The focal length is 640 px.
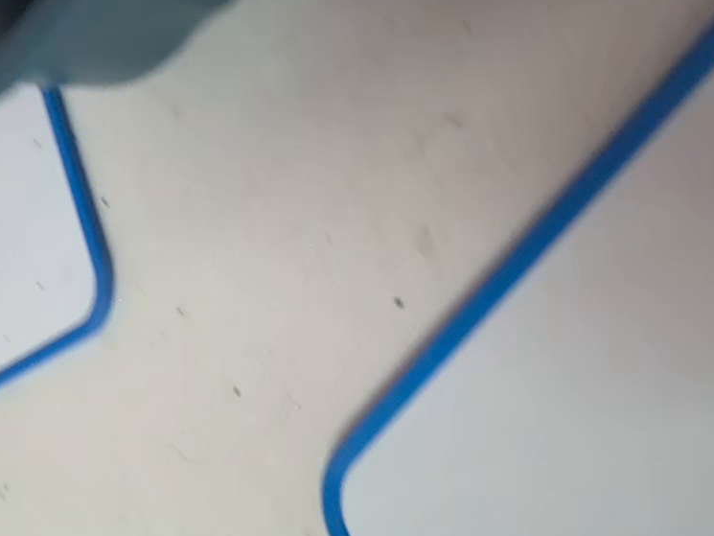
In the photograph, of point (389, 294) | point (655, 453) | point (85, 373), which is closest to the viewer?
point (655, 453)

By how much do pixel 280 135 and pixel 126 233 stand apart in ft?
0.230

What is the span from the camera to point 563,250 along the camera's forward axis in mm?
160

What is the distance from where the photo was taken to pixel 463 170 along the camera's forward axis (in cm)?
16.8

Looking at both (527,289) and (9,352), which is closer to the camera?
(527,289)

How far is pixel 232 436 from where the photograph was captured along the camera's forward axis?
0.202m

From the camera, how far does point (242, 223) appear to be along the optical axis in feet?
0.642

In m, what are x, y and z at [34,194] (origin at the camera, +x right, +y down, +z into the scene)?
(-0.128, -0.027, 0.234)

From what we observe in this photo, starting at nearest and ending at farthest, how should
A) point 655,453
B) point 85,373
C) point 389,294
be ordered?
point 655,453 → point 389,294 → point 85,373

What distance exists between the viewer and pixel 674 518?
155mm

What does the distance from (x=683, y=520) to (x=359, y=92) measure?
113mm

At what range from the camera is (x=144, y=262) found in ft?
0.703

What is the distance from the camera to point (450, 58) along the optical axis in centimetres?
16.7

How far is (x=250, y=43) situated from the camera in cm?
19.0

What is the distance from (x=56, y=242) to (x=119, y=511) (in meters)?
0.098

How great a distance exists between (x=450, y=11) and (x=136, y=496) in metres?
0.177

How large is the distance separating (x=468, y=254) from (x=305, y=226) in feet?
0.148

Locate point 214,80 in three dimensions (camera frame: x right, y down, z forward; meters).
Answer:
(-0.045, -0.055, 0.197)

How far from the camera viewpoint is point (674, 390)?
0.505ft

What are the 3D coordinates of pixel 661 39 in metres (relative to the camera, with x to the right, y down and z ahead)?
(0.058, -0.043, 0.150)

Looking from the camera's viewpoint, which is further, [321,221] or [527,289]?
[321,221]

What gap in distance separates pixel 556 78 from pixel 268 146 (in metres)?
0.076
